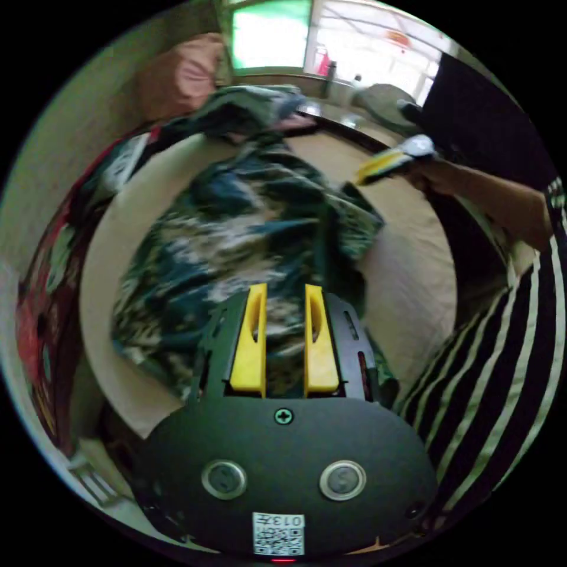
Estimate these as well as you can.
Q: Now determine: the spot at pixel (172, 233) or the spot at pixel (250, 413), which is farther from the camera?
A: the spot at pixel (172, 233)
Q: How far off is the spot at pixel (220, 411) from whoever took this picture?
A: approx. 4.5 centimeters
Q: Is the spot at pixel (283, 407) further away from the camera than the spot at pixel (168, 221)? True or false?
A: false
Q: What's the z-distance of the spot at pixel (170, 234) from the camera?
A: approx. 23.3 centimeters
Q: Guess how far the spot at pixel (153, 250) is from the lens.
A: approx. 21.6 centimeters
